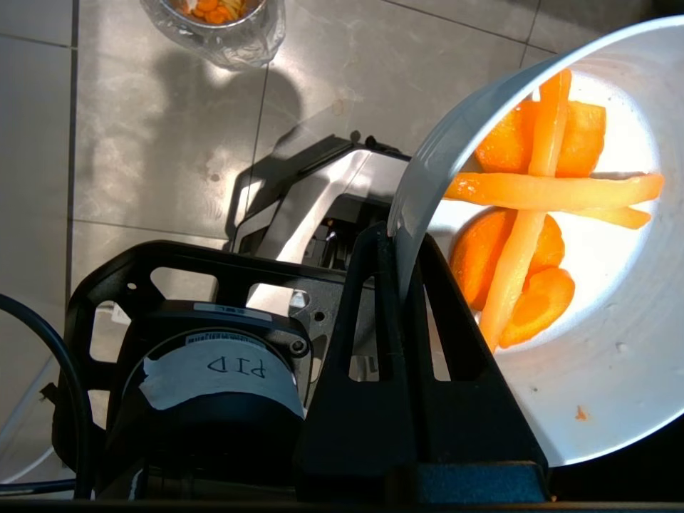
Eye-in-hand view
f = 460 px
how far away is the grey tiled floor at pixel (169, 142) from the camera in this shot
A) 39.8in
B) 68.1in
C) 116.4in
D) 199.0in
A

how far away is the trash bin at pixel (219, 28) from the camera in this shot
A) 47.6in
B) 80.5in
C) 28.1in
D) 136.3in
C

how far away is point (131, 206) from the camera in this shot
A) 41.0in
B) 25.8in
A

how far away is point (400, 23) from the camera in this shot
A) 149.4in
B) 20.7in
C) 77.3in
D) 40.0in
D

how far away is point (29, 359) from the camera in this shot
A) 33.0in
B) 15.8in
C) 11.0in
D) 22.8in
A

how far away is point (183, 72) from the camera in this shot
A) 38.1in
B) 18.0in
A

